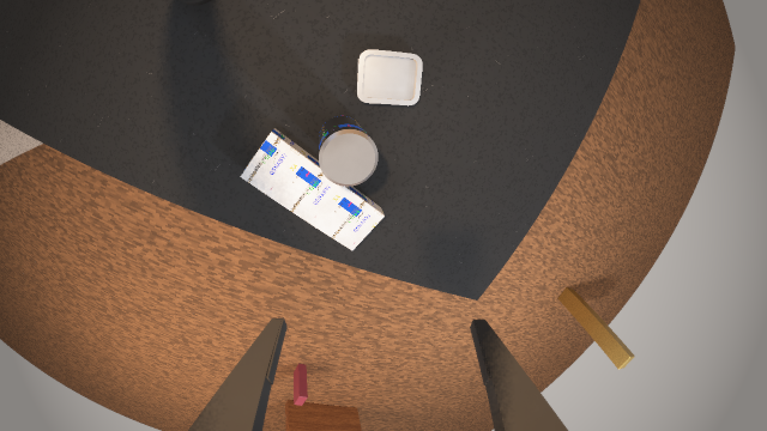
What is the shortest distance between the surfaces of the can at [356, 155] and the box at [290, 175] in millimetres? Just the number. 16
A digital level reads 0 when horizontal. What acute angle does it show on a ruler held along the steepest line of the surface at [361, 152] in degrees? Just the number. 0
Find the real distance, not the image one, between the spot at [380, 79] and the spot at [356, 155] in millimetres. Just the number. 148
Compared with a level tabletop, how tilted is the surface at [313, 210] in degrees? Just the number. 0
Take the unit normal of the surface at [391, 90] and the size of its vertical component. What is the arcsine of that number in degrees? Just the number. 90
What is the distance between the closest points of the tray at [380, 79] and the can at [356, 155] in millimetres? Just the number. 28
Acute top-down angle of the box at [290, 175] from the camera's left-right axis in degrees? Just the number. 43
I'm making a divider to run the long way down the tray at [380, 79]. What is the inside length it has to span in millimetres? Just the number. 77
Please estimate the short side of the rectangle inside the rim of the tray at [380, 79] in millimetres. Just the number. 62
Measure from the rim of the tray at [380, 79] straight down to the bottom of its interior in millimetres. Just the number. 8
